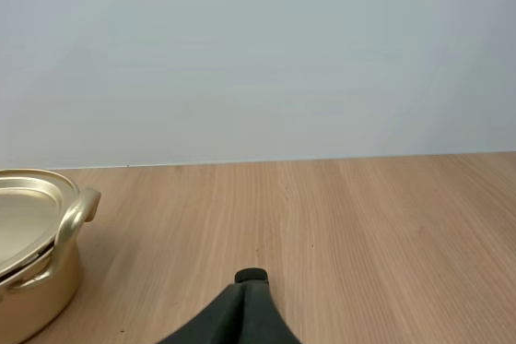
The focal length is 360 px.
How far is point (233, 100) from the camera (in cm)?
44.2
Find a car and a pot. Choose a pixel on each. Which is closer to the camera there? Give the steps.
Car: pixel (251, 275), depth ≈ 28.7 cm
Pot: pixel (28, 254), depth ≈ 22.4 cm
Compare the depths: 22.4 < 28.7
Closer to the camera: pot
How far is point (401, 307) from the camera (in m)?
0.28
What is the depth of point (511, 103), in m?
0.47
